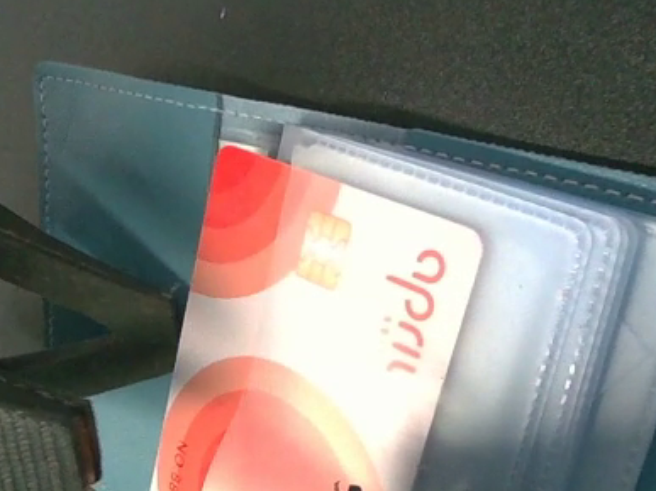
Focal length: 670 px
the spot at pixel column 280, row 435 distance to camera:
10.8 centimeters
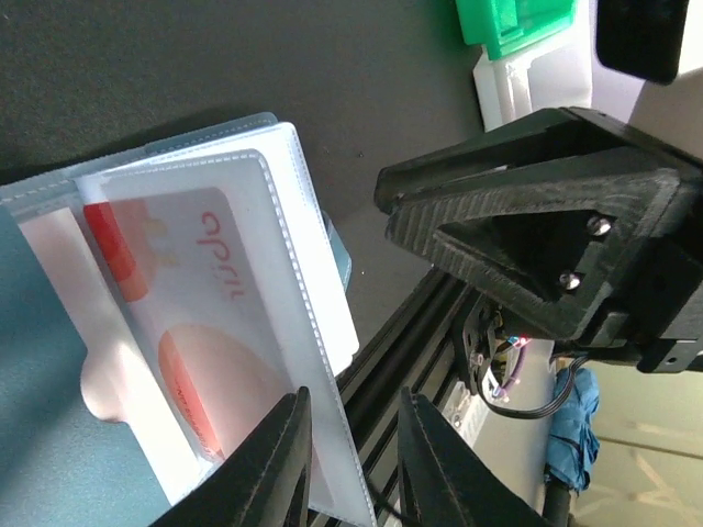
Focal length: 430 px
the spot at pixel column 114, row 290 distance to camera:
11.0 centimeters
